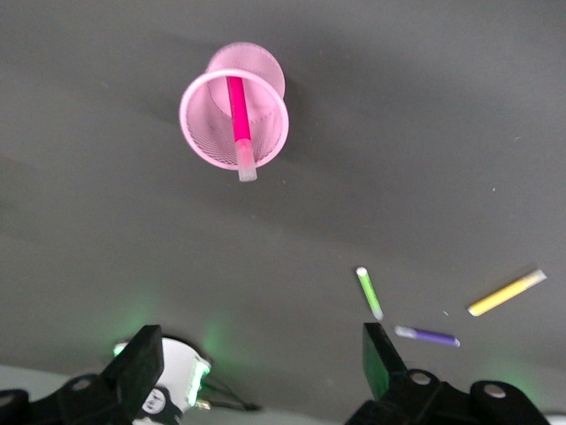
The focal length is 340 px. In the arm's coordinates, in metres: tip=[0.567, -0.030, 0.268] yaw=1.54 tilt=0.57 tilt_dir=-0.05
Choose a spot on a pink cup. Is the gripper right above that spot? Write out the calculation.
Pink cup: pixel (199, 123)
Spot straight below the gripper: (277, 121)
Error right in the image: about -0.069 m
Error up in the image: about 0.027 m
Image right, in the arm's axes = (cos(yaw), sin(yaw)) = (cos(1.54), sin(1.54)) = (0.031, 1.000)
Image up, in the arm's axes = (-sin(yaw), cos(yaw)) = (-1.000, 0.031)
Move = error right * image right + error up * image up = -0.069 * (0.031, 1.000) + 0.027 * (-1.000, 0.031) = (-0.029, -0.068) m
Goal = tip + move = (0.567, -0.030) + (-0.029, -0.068) = (0.538, -0.098) m
Length of the move = sqrt((-0.029)^2 + (-0.068)^2) = 0.074 m
Lined up (within 0.02 m)? 0.074 >= 0.02, so no
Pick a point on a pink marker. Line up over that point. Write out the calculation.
Pink marker: pixel (237, 119)
Spot straight below the gripper: (277, 121)
Error right in the image: about -0.032 m
Error up in the image: about 0.034 m
Image right, in the arm's axes = (cos(yaw), sin(yaw)) = (cos(1.54), sin(1.54)) = (0.031, 1.000)
Image up, in the arm's axes = (-sin(yaw), cos(yaw)) = (-1.000, 0.031)
Move = error right * image right + error up * image up = -0.032 * (0.031, 1.000) + 0.034 * (-1.000, 0.031) = (-0.035, -0.031) m
Goal = tip + move = (0.567, -0.030) + (-0.035, -0.031) = (0.532, -0.061) m
Length of the move = sqrt((-0.035)^2 + (-0.031)^2) = 0.047 m
Lined up before moving (within 0.02 m)? 0.047 >= 0.02, so no
